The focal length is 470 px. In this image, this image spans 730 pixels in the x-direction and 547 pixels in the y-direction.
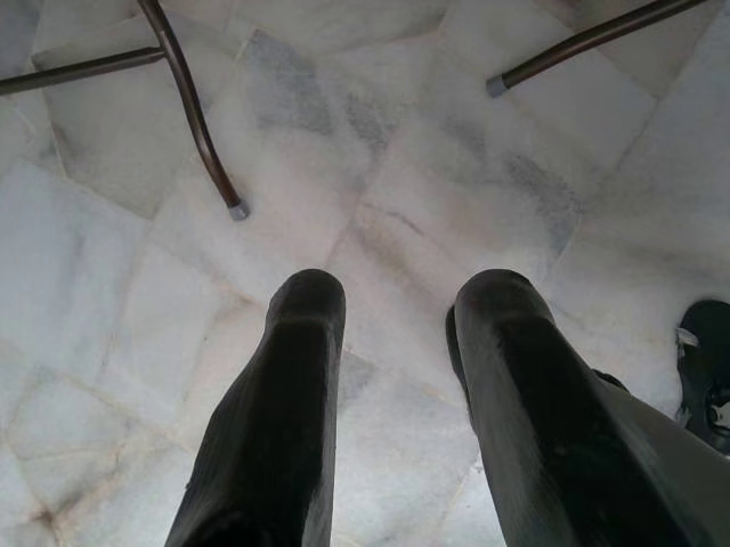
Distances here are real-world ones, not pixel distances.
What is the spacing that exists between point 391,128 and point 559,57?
0.221 metres

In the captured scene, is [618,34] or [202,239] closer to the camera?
[618,34]

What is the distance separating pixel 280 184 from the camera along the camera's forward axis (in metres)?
0.646

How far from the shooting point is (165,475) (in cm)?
67.2

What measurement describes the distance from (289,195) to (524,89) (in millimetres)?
345

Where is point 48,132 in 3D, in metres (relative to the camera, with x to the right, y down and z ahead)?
(-0.488, -0.213, 0.697)

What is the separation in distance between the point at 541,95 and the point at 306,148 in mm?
321

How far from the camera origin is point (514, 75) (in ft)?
1.875

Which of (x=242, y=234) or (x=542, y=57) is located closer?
(x=542, y=57)

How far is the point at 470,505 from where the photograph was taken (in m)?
0.612

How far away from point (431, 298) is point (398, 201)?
13.8 centimetres

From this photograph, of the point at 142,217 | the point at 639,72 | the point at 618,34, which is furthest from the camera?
the point at 142,217

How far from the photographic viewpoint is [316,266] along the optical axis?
64.0cm

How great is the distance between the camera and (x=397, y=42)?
626 mm

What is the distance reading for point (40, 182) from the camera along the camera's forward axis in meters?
0.699

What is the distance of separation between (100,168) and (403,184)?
0.452m

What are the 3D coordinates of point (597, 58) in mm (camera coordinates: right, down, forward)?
(295, -276, 588)

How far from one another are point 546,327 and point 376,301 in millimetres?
555

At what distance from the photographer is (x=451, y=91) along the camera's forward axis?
616 millimetres

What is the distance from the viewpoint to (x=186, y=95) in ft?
1.799

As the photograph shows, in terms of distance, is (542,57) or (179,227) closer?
(542,57)

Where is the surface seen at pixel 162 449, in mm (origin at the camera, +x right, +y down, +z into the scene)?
(-302, 261, 672)

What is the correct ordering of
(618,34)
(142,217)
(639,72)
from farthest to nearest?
1. (142,217)
2. (639,72)
3. (618,34)
